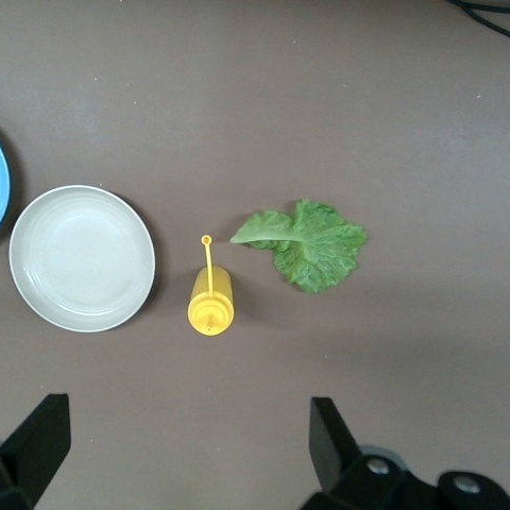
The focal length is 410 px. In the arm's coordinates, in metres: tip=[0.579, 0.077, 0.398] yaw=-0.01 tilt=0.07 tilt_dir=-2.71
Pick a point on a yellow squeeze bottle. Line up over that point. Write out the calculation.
Yellow squeeze bottle: pixel (211, 305)
Where the gripper would land: (227, 258)
Error right in the image ≈ -0.012 m
Error up in the image ≈ -0.026 m
Image right, in the arm's axes = (cos(yaw), sin(yaw)) = (cos(-0.01), sin(-0.01)) = (1.000, -0.010)
Image up, in the arm's axes = (-sin(yaw), cos(yaw)) = (0.010, 1.000)
Move = error right × image right + error up × image up = -0.012 × (1.000, -0.010) + (-0.026) × (0.010, 1.000) = (-0.012, -0.026) m
New position = tip + move = (0.579, 0.077) + (-0.012, -0.026) = (0.567, 0.051) m
Length of the move = √((-0.012)² + (-0.026)²) = 0.029 m
Lined up before the move (within 0.02 m)? 0.029 ≥ 0.02, so no
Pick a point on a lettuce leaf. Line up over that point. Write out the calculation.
Lettuce leaf: pixel (313, 243)
Where the gripper would land: (227, 258)
Error right in the image ≈ 0.112 m
Error up in the image ≈ 0.020 m
Image right, in the arm's axes = (cos(yaw), sin(yaw)) = (cos(-0.01), sin(-0.01)) = (1.000, -0.010)
Image up, in the arm's axes = (-sin(yaw), cos(yaw)) = (0.010, 1.000)
Move = error right × image right + error up × image up = 0.112 × (1.000, -0.010) + 0.020 × (0.010, 1.000) = (0.112, 0.019) m
New position = tip + move = (0.579, 0.077) + (0.112, 0.019) = (0.691, 0.096) m
Length of the move = √(0.112² + 0.019²) = 0.114 m
Lined up before the move (within 0.02 m)? 0.114 ≥ 0.02, so no
